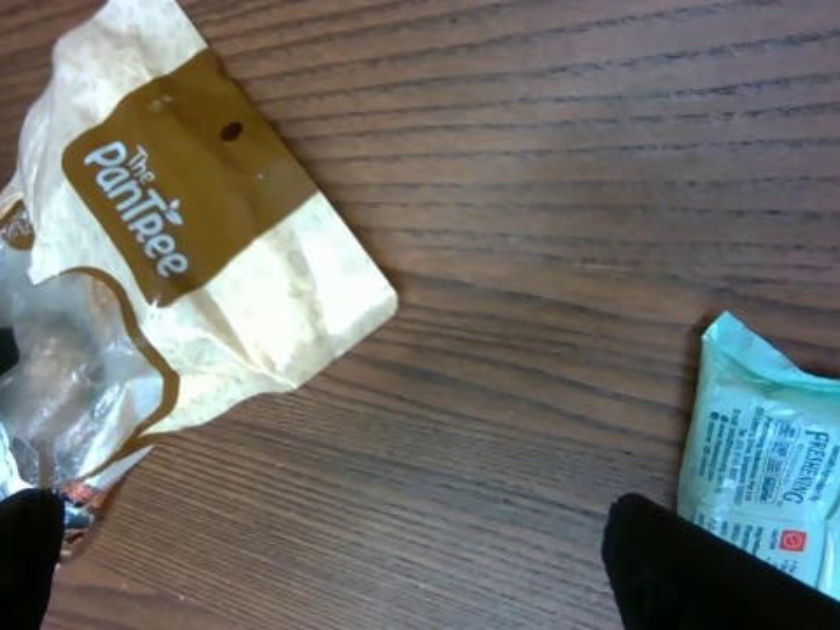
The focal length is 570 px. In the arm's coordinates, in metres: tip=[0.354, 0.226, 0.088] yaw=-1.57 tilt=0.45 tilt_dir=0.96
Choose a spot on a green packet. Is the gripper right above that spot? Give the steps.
Green packet: pixel (790, 475)
Where the gripper would land: (448, 373)
Error right in the image ≈ 0.085 m
Error up in the image ≈ -0.009 m
Image right, in the arm's axes = (cos(yaw), sin(yaw)) = (cos(-1.57), sin(-1.57)) = (0.001, -1.000)
Image up, in the arm's axes = (-sin(yaw), cos(yaw)) = (1.000, 0.001)
Move = error right × image right + error up × image up = 0.085 × (0.001, -1.000) + (-0.009) × (1.000, 0.001) = (-0.009, -0.085) m
Target = tip + move = (0.354, 0.226) + (-0.009, -0.085) = (0.345, 0.141) m
Length of the move = √((-0.009)² + (-0.085)²) = 0.085 m
Lined up (within 0.02 m)? 0.085 ≥ 0.02, so no
